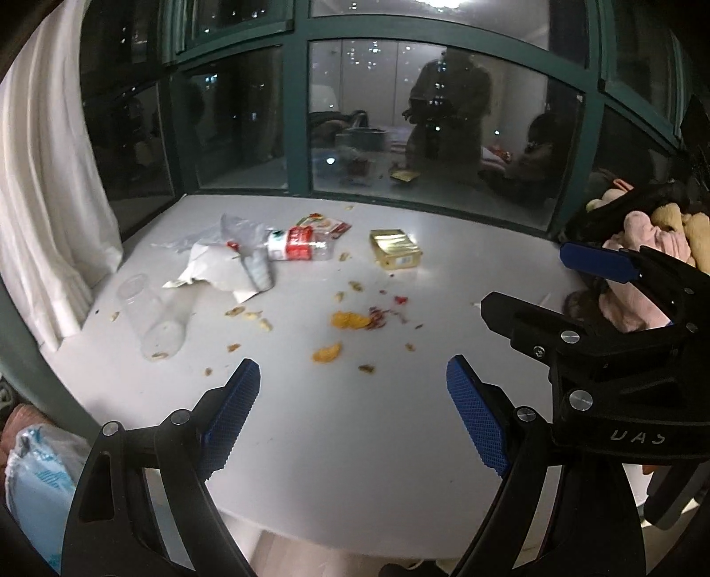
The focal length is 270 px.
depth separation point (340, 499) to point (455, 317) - 8.4in
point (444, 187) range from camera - 27.9in
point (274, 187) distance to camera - 32.4in
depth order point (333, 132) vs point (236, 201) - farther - point (236, 201)
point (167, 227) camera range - 26.9in
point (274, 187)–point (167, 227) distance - 14.5in
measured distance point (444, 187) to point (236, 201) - 25.5in
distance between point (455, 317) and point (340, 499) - 13.3in
